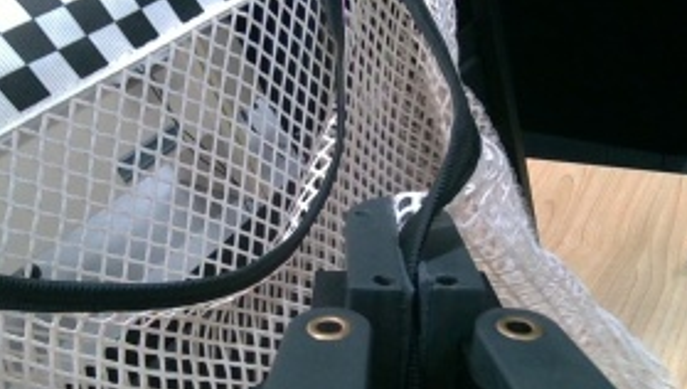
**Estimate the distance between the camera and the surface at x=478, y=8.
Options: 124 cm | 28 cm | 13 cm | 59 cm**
28 cm

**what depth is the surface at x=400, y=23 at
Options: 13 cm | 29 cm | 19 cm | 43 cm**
19 cm

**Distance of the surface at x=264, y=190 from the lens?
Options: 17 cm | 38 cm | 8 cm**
17 cm

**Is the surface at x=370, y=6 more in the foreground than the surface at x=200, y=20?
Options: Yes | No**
No

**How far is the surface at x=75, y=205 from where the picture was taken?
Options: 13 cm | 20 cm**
13 cm

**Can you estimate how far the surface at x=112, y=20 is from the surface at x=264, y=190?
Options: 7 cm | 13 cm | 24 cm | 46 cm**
7 cm

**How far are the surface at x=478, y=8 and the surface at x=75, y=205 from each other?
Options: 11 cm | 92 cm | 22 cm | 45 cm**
22 cm

